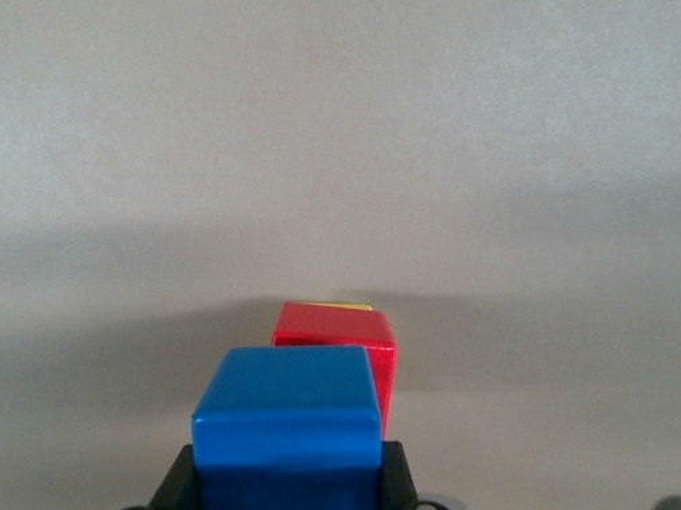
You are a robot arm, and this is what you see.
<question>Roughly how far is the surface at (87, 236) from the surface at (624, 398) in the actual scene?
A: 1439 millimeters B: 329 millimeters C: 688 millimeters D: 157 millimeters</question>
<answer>B: 329 millimeters</answer>
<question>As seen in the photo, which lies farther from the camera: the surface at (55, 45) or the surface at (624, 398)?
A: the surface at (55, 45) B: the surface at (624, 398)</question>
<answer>B: the surface at (624, 398)</answer>
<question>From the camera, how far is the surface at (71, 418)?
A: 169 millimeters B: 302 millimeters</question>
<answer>B: 302 millimeters</answer>
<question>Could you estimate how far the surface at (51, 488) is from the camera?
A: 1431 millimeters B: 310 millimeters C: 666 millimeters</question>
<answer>B: 310 millimeters</answer>
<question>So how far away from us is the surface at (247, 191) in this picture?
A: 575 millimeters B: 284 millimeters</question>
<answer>B: 284 millimeters</answer>
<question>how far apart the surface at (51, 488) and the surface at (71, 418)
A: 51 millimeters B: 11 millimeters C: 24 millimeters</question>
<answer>A: 51 millimeters</answer>
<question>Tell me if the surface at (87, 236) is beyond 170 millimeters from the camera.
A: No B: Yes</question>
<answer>B: Yes</answer>
